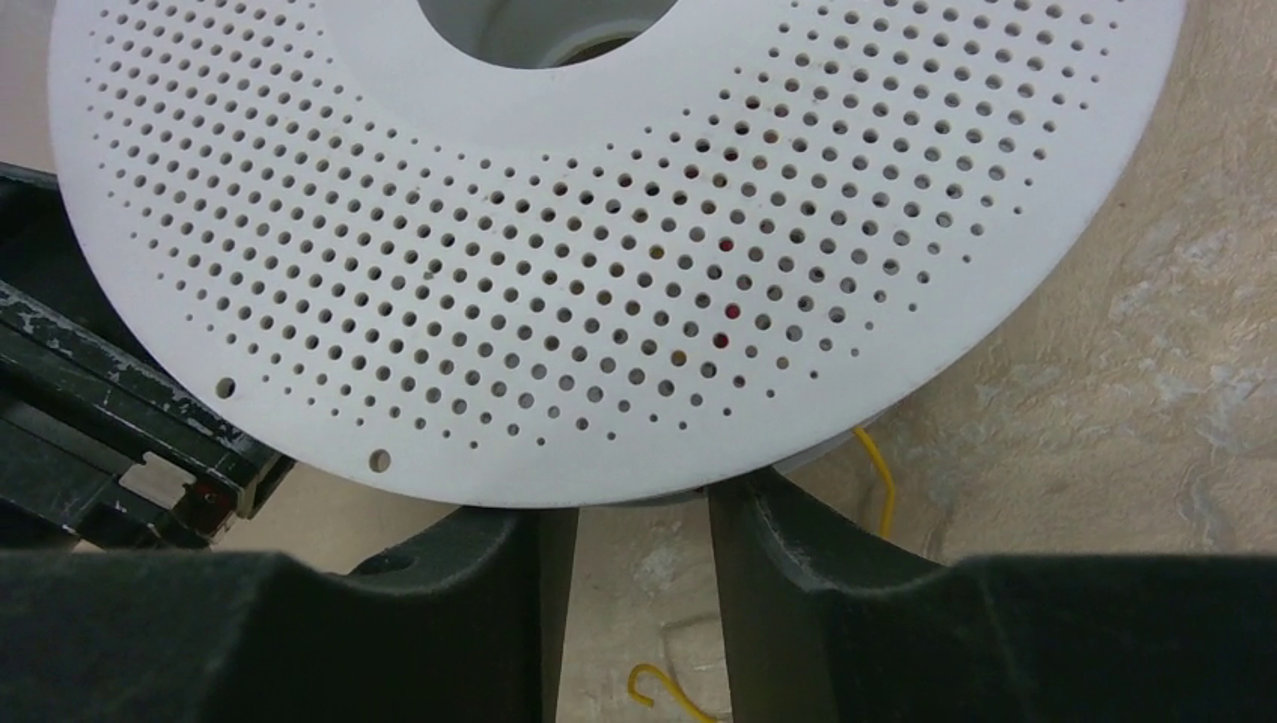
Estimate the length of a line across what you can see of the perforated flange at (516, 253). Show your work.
True size ≈ 14.5 cm
Opposite edges: (86, 253), (1062, 253)
Size in pixels = 1062 − 86 = 976 px
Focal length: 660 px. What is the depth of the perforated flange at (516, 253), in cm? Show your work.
Depth = focal length × true size / size in pixels = 660 × 14.5 / 976 = 9.8 cm
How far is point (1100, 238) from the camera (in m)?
0.156
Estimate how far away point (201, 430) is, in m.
0.114
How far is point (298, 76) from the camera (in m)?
0.106
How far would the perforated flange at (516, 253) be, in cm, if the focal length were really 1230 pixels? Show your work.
Depth = focal length × true size / size in pixels = 1230 × 14.5 / 976 = 18.3 cm
